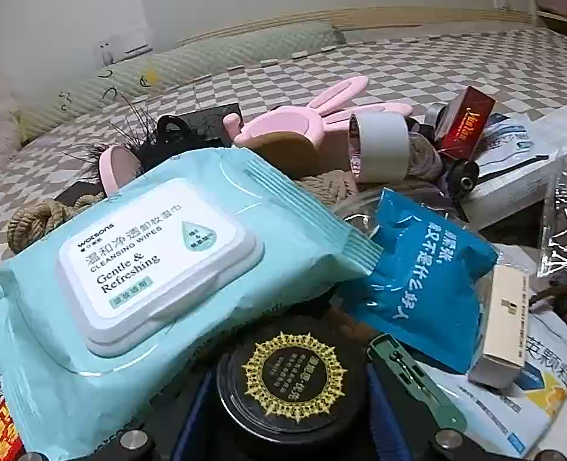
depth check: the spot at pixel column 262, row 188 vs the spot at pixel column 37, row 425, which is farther spot at pixel column 262, row 188
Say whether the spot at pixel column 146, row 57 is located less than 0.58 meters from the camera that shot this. no
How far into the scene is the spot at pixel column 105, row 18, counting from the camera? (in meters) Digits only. 0.808
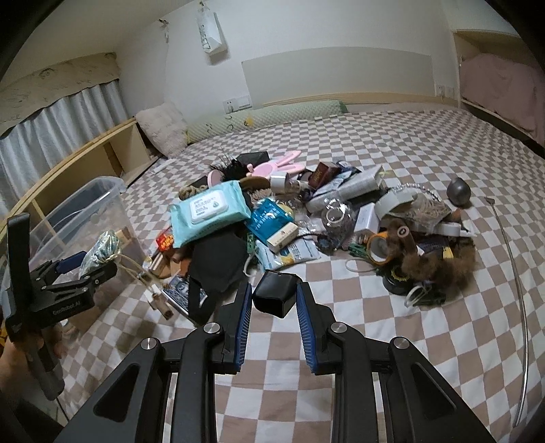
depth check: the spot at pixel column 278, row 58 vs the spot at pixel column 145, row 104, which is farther spot at pixel column 145, row 104
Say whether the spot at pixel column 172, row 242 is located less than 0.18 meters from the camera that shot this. no
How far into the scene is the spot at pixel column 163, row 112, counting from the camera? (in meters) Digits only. 0.908
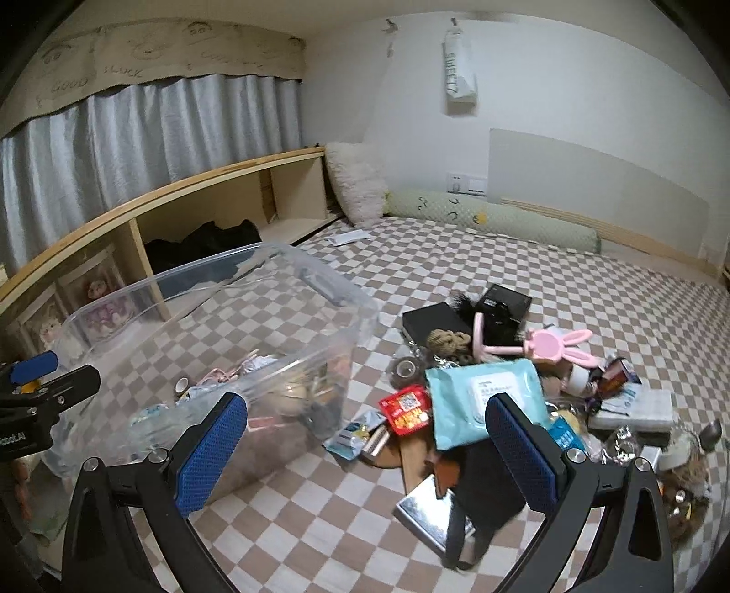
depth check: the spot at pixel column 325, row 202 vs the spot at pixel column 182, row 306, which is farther spot at pixel column 325, row 202
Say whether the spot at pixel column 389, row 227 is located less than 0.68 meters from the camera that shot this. no
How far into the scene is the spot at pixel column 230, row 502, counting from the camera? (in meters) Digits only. 0.250
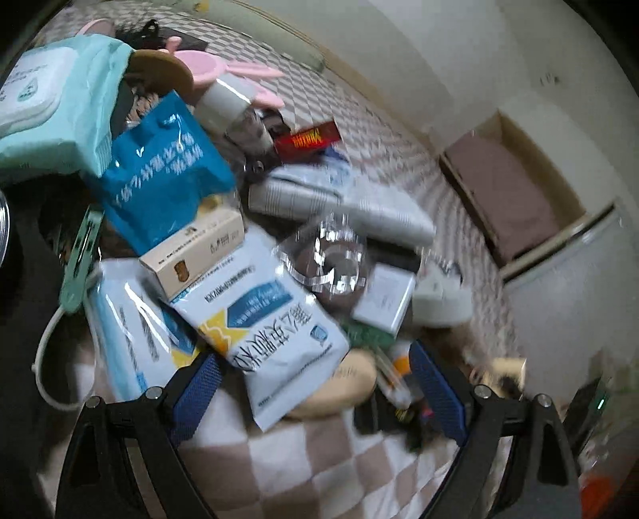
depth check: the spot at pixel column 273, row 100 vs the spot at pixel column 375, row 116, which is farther spot at pixel column 375, row 116
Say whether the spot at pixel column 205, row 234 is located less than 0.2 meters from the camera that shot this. yes
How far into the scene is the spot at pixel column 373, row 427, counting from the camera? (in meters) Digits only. 0.170
